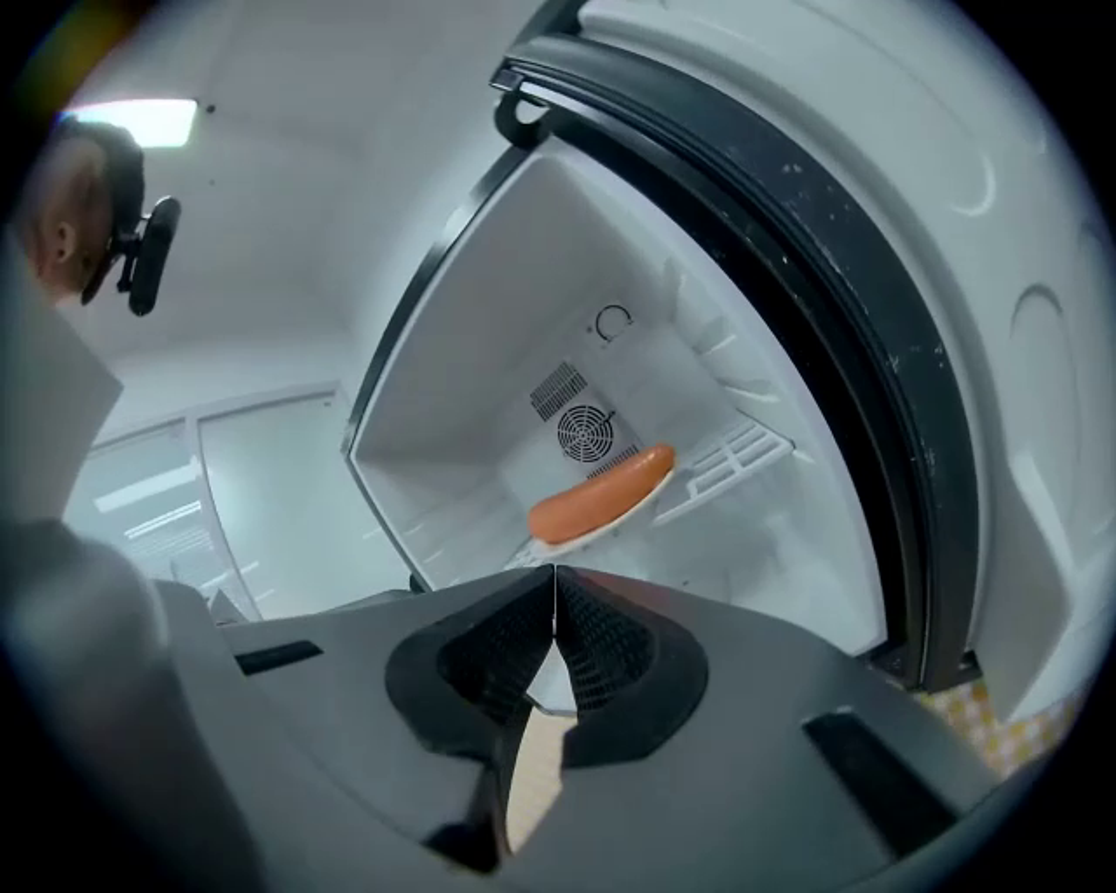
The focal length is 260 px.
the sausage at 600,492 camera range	219 millimeters
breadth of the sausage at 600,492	40 millimeters
